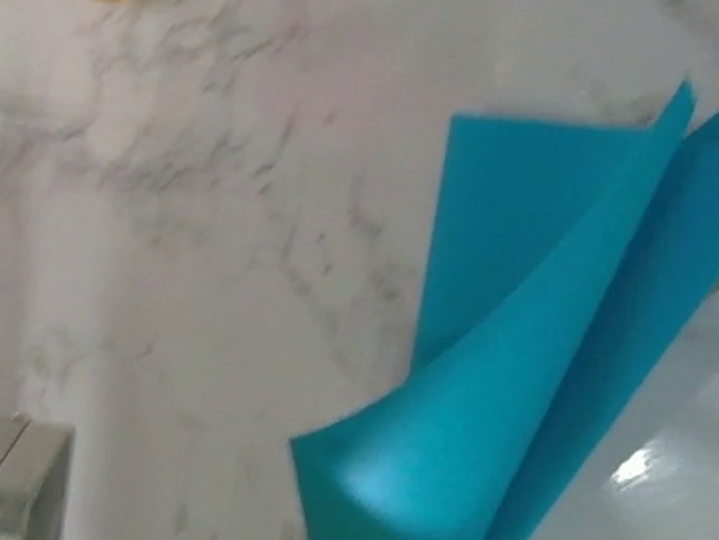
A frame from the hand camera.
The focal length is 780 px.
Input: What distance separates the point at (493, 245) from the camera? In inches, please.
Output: 7 inches.
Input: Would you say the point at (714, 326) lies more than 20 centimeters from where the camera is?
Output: No.
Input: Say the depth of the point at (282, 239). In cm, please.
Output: 25 centimeters.
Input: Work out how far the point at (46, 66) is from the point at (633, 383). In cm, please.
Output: 39 centimeters.
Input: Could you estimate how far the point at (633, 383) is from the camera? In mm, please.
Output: 149 millimeters.
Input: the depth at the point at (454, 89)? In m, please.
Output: 0.20 meters.
